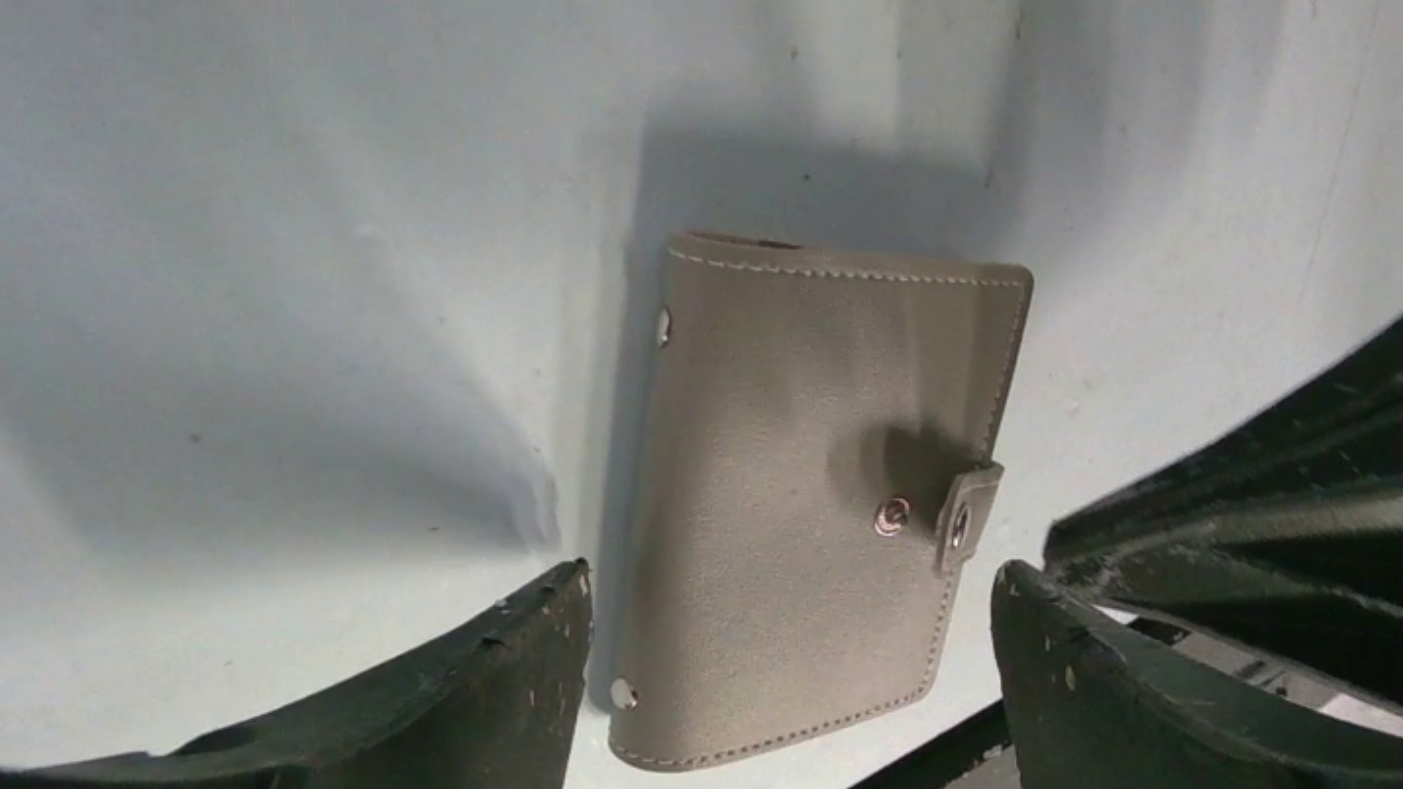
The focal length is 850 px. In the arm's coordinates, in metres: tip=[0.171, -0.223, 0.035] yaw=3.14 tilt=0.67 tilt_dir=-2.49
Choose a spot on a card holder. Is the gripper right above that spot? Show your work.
Card holder: pixel (819, 475)
Going straight down, the gripper lands at: (755, 548)
Error right in the image ≈ 0.014 m
Error up in the image ≈ 0.012 m
Image right, in the arm's axes = (cos(yaw), sin(yaw)) = (cos(3.14), sin(3.14)) = (-1.000, 0.002)
Image up, in the arm's axes = (-sin(yaw), cos(yaw)) = (-0.002, -1.000)
Move = error right * image right + error up * image up = 0.014 * (-1.000, 0.002) + 0.012 * (-0.002, -1.000) = (-0.014, -0.012) m
Target = tip + move = (0.171, -0.223) + (-0.014, -0.012) = (0.157, -0.235) m
Distance to move = sqrt((-0.014)^2 + (-0.012)^2) = 0.018 m
Lined up (within 0.02 m)? 0.018 < 0.02, so yes
